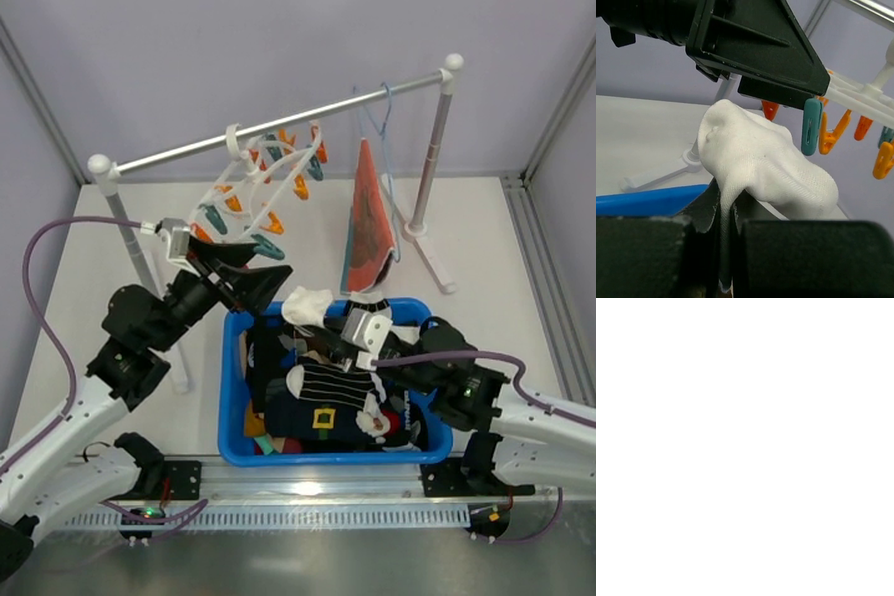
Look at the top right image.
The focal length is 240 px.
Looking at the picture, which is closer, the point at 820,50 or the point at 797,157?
the point at 797,157

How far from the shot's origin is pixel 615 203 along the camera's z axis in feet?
1.035

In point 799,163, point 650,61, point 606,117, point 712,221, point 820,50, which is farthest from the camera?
point 820,50

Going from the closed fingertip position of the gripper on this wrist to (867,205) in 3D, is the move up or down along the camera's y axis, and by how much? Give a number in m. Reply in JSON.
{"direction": "down", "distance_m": 0.143}

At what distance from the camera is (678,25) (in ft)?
0.632

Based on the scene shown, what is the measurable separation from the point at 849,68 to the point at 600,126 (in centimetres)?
70.7

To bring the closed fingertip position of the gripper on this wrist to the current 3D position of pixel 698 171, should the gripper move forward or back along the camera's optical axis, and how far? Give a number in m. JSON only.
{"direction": "forward", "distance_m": 0.450}

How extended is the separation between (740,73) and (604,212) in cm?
27.5

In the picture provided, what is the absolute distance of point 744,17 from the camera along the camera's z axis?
147mm

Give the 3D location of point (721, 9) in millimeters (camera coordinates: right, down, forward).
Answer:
(-15, -85, 147)

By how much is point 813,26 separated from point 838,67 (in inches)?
7.01

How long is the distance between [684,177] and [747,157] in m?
0.484

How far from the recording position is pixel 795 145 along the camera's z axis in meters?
0.909

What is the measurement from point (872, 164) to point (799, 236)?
745 millimetres

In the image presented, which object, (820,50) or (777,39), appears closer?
(777,39)

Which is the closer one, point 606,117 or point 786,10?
point 786,10

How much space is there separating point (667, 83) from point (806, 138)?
0.619m

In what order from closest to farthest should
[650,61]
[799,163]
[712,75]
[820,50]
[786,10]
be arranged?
[799,163] → [786,10] → [712,75] → [650,61] → [820,50]

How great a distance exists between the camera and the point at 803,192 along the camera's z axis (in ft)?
0.351

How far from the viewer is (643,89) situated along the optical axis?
0.726 metres

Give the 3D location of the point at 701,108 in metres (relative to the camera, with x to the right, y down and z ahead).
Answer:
(-0.149, -0.136, 0.820)

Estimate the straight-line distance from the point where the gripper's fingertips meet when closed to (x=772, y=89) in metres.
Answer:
0.134

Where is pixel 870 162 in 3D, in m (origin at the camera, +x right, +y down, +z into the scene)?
(0.349, 0.039, 0.698)

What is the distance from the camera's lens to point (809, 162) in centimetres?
12.1

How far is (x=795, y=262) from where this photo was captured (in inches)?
1.21

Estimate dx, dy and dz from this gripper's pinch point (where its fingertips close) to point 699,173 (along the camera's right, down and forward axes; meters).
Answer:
(-0.101, 0.043, 0.446)

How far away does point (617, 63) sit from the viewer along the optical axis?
64.0 centimetres
